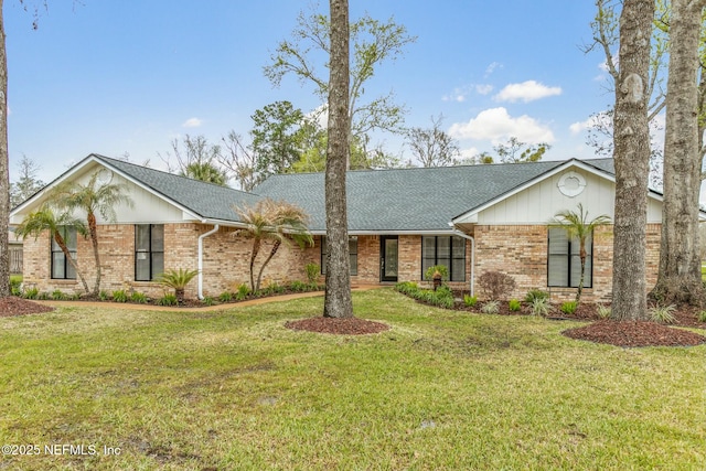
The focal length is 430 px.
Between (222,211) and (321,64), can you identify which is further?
(321,64)

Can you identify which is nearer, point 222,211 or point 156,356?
point 156,356

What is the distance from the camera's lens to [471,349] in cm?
684

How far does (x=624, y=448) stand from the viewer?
11.1ft

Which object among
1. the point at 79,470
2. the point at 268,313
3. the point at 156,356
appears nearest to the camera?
the point at 79,470

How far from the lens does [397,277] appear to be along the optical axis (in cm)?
1703

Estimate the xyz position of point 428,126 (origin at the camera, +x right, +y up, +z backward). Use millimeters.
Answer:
(6174, 8923, -35375)

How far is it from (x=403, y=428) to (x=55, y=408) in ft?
11.0

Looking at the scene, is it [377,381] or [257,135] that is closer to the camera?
[377,381]

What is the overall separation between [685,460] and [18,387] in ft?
21.0

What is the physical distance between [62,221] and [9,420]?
11242 mm

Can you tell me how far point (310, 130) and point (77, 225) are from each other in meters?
25.4

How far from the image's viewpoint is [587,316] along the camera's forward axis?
10094 mm

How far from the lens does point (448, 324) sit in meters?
9.09

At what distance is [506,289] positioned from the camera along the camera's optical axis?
12031mm

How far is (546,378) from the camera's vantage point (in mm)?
5199

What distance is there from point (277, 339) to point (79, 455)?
4.08 metres

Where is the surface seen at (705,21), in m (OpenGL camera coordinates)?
(14.47, 8.79, -17.78)

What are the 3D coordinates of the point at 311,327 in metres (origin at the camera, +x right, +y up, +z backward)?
(-0.76, -1.68, -7.92)

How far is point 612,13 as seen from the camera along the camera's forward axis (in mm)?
18266

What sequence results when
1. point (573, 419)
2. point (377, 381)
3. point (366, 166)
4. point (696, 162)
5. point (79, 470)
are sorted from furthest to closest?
point (366, 166) > point (696, 162) > point (377, 381) > point (573, 419) > point (79, 470)

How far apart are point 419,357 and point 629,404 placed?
258 centimetres

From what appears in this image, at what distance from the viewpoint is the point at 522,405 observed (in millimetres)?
4293
